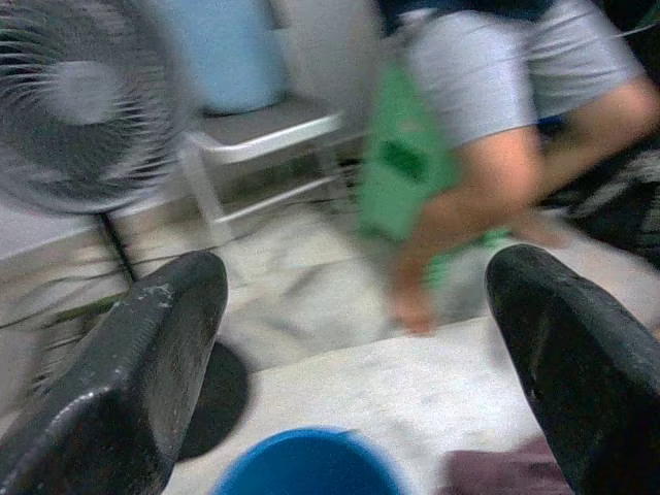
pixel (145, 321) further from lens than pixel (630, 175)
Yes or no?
no
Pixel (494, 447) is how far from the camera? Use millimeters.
808 mm
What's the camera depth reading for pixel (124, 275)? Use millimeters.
708 mm
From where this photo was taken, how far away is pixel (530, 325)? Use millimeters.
81 mm
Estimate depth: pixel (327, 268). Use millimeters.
1177 mm
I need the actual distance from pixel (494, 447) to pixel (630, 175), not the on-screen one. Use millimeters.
793 mm
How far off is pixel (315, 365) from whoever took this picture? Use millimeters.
943 mm
